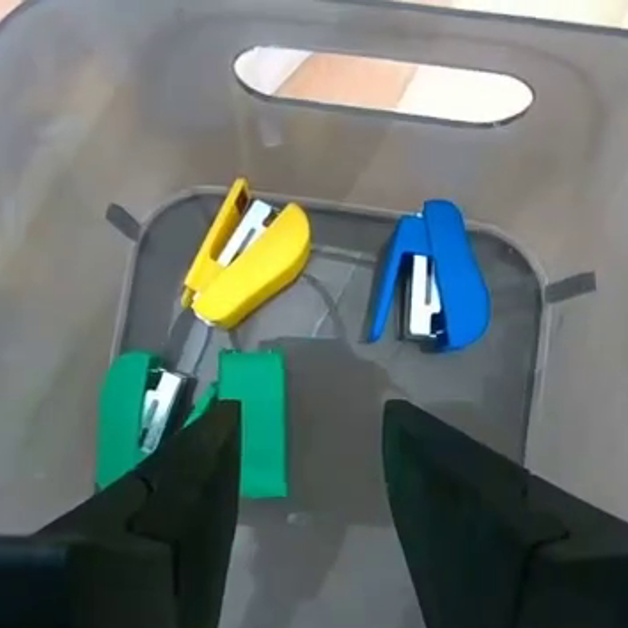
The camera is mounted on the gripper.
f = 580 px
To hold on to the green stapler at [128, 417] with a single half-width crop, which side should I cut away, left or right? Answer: Right.
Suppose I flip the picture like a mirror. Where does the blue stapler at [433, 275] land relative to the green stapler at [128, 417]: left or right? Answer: Left.
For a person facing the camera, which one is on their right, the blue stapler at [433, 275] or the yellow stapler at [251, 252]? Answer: The yellow stapler.
